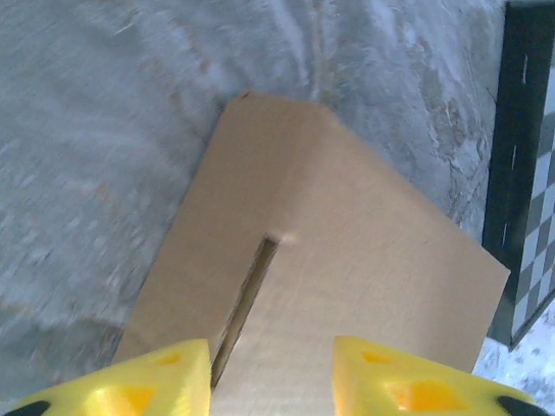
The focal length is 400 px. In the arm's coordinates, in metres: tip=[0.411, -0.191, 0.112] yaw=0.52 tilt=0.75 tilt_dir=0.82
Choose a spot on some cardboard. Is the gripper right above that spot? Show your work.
Cardboard: at (293, 208)
Spot straight below the gripper: (113, 252)
Error right in the image ≈ 0.048 m
Error up in the image ≈ 0.021 m
Image right, in the arm's axes = (cos(yaw), sin(yaw)) = (cos(0.52), sin(0.52)) = (0.868, 0.497)
Image up, in the arm's axes = (-sin(yaw), cos(yaw)) = (-0.497, 0.868)
Move = error right · image right + error up · image up = 0.048 · (0.868, 0.497) + 0.021 · (-0.497, 0.868) = (0.031, 0.042) m
Target = tip + move = (0.411, -0.191) + (0.031, 0.042) = (0.442, -0.149) m
Distance to move = √(0.031² + 0.042²) = 0.052 m
Lined up (within 0.02 m)? 0.052 ≥ 0.02, so no
